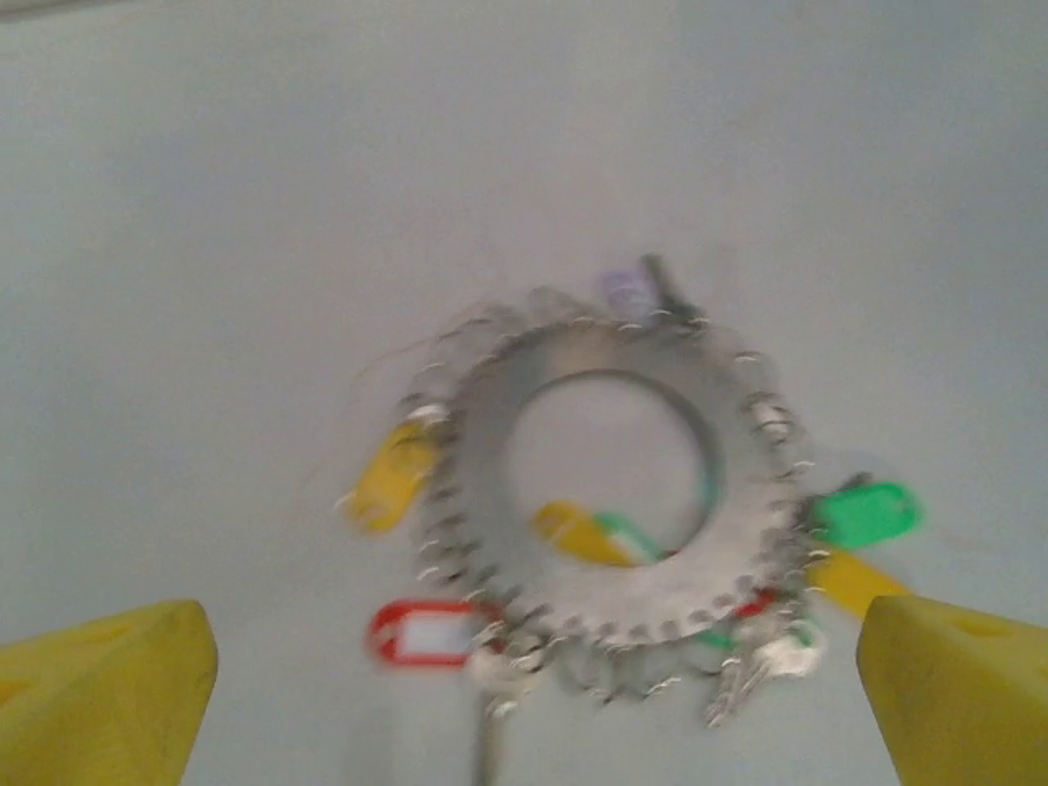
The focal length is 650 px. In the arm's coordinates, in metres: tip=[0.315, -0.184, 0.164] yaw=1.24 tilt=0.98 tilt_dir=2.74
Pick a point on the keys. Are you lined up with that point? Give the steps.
Keys: pixel (865, 513)
Where the gripper would land if lowered vertically: (492, 707)
Offset right in the picture ≈ 0.152 m
Offset up in the picture ≈ 0.072 m
Picture right, in the arm's axes = (cos(yaw), sin(yaw)) = (cos(1.24), sin(1.24)) = (0.325, 0.946)
Picture up, in the arm's axes = (-sin(yaw), cos(yaw)) = (-0.946, 0.325)
Move = offset right × picture right + offset up × picture up = 0.152 × (0.325, 0.946) + 0.072 × (-0.946, 0.325) = (-0.019, 0.167) m
Target = tip + move = (0.315, -0.184) + (-0.019, 0.167) = (0.296, -0.017) m
Length of the move = √((-0.019)² + 0.167²) = 0.168 m
Lined up (within 0.02 m)? 0.168 ≥ 0.02, so no
